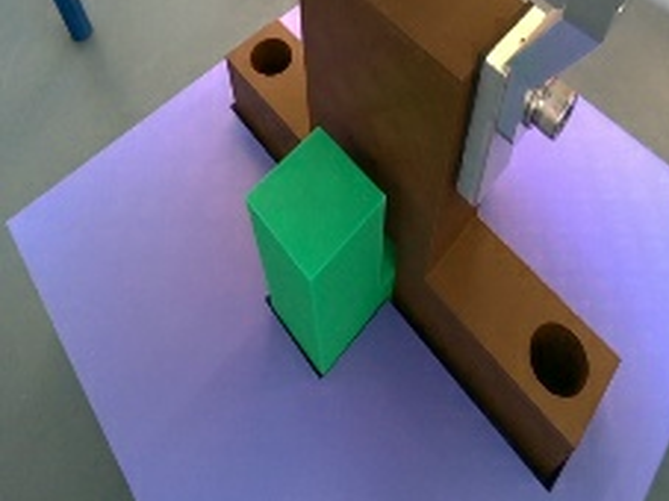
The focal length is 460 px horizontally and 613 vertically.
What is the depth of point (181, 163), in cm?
21.0
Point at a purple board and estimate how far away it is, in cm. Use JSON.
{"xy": [148, 307], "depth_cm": 17.8}
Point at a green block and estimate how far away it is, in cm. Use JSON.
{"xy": [319, 243], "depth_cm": 13.1}
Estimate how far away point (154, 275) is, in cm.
18.5
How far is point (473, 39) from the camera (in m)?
0.117
